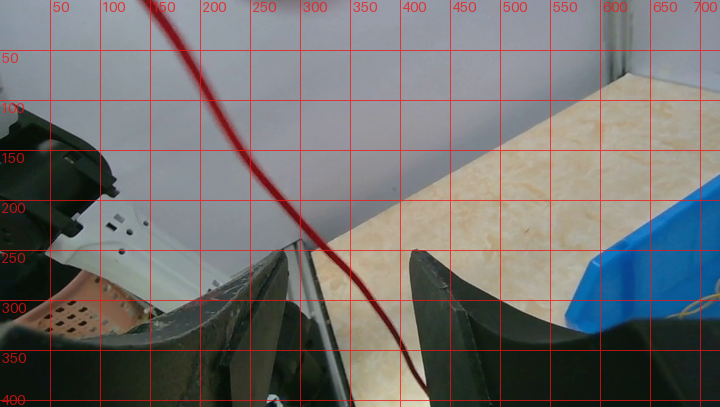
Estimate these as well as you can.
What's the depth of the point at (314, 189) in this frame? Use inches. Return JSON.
{"value_in": 27.3}
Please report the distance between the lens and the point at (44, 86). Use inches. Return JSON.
{"value_in": 19.7}
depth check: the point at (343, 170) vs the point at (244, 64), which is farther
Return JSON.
{"value": "point at (343, 170)"}
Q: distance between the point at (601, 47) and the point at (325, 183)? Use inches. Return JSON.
{"value_in": 23.9}
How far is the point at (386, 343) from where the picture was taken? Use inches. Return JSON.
{"value_in": 19.1}
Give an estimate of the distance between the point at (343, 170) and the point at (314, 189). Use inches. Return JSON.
{"value_in": 2.6}
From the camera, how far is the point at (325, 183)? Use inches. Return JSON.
{"value_in": 27.3}
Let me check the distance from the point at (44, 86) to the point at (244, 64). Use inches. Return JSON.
{"value_in": 10.7}
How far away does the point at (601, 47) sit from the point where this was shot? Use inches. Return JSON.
{"value_in": 28.2}
